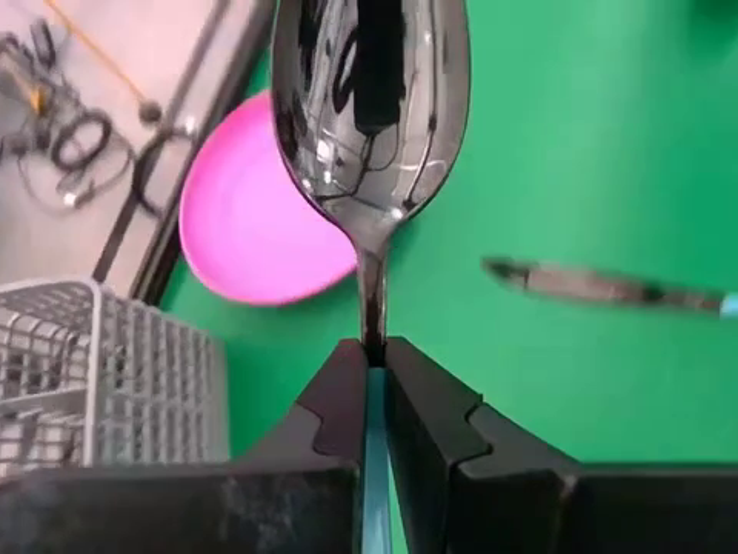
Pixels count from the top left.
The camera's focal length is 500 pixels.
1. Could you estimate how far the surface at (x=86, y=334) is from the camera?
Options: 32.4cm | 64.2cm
32.4cm
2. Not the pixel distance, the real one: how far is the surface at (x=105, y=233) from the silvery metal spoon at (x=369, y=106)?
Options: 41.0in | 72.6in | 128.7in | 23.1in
72.6in
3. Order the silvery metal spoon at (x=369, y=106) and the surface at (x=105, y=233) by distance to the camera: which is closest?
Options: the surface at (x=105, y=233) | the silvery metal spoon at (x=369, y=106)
the silvery metal spoon at (x=369, y=106)
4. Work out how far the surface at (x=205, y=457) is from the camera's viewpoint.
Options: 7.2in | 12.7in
12.7in
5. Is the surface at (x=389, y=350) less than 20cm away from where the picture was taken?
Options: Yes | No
Yes
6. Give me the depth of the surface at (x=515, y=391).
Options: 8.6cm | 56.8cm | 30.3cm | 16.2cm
30.3cm
